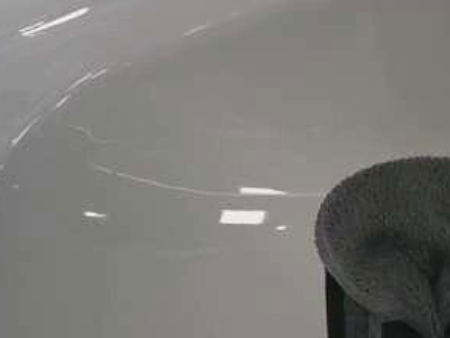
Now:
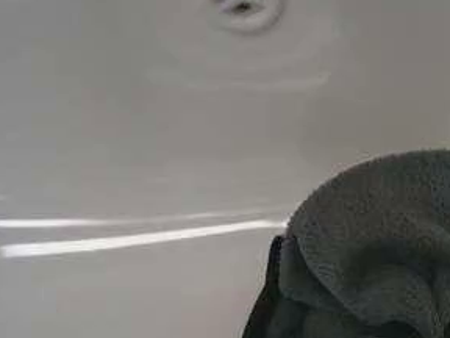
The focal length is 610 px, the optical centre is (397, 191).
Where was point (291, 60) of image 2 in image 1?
out of view
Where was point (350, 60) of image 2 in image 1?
out of view
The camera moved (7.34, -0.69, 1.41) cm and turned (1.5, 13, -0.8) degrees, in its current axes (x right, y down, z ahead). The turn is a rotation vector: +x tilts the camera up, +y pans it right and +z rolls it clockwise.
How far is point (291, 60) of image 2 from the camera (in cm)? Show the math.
In image 1: out of view, so can't triangulate
Depth by eye ≈ 23.0 cm
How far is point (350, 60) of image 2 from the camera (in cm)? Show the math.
In image 1: out of view, so can't triangulate
Depth by eye ≈ 22.8 cm
